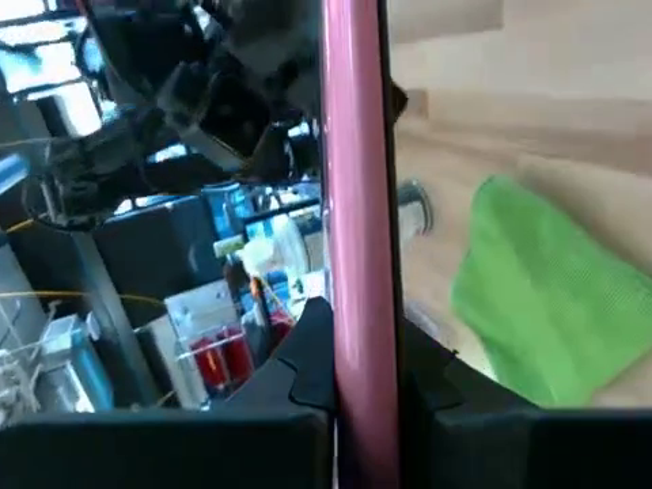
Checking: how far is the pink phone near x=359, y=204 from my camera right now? 2.9 in, roughly.
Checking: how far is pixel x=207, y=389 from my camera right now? 181.9 in, roughly.
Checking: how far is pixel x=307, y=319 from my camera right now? 3.6 in, roughly.
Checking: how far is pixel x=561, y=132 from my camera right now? 12.2 in, roughly.
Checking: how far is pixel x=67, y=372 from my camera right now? 154.5 in, roughly.
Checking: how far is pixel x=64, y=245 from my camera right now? 151.0 in, roughly.
